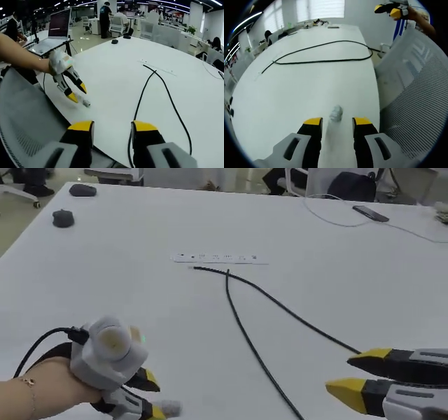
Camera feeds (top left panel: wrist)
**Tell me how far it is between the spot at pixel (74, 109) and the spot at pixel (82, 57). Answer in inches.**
about 18.4 in

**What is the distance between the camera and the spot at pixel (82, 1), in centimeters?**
about 431.2 cm

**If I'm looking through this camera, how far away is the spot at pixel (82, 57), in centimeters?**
about 71.2 cm

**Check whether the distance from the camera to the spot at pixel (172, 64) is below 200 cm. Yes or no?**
yes

